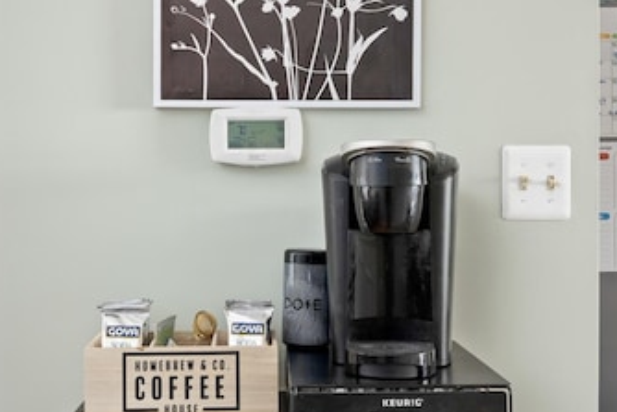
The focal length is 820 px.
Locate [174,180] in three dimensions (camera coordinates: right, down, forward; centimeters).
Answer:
(-25, -5, 151)

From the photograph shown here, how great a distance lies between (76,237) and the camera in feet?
4.90

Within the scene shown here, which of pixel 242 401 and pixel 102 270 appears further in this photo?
pixel 102 270

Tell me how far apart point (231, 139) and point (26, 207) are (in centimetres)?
40

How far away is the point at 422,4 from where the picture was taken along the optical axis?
1511 mm

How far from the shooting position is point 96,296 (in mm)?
1498

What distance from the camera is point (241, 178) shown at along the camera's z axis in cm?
151

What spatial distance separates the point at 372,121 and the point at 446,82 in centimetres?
15

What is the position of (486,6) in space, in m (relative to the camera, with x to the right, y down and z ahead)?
(0.33, -0.37, 1.52)

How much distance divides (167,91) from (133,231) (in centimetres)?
26

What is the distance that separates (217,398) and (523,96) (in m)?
0.78

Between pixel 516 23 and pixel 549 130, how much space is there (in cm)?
21

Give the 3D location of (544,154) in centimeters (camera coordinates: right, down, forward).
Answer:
(43, -10, 152)

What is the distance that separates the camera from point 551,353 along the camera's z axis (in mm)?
1547

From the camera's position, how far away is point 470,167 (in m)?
1.54

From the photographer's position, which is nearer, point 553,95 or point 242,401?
point 242,401

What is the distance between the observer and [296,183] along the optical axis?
4.99 ft

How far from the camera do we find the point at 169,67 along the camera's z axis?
4.83 feet

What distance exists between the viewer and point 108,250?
150 centimetres

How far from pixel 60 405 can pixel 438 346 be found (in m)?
0.71
